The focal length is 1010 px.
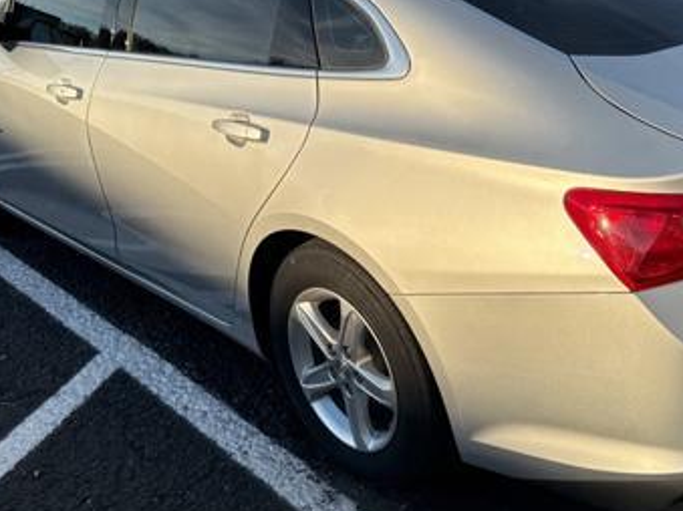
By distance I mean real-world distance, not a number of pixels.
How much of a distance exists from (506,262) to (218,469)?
1350 mm

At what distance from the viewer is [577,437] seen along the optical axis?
2.23 m

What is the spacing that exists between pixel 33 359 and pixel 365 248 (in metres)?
1.91

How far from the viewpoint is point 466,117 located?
2.36 metres

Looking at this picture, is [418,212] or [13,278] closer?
[418,212]

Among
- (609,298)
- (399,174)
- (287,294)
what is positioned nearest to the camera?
(609,298)

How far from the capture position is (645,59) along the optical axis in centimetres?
238

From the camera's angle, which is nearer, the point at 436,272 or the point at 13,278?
the point at 436,272

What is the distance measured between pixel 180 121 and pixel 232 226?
419 millimetres

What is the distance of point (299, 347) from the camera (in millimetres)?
3045

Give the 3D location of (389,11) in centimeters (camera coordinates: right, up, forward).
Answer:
(13, 64, 265)

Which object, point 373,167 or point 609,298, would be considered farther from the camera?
point 373,167

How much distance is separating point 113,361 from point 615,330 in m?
2.29

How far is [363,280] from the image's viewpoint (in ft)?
8.53

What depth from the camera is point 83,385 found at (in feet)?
12.2

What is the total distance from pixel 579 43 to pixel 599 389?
0.87 metres

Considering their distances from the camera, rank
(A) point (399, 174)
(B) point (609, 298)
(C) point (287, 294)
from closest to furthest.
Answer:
(B) point (609, 298) < (A) point (399, 174) < (C) point (287, 294)

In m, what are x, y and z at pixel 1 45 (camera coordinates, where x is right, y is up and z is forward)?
(-1.42, 0.89, 4.44)

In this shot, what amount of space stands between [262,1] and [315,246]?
0.82 metres

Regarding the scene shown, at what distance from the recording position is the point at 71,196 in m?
4.03

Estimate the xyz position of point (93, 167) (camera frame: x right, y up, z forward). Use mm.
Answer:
(-883, 316, 3759)

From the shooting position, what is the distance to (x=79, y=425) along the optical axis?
346 centimetres

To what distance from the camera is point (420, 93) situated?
249 cm
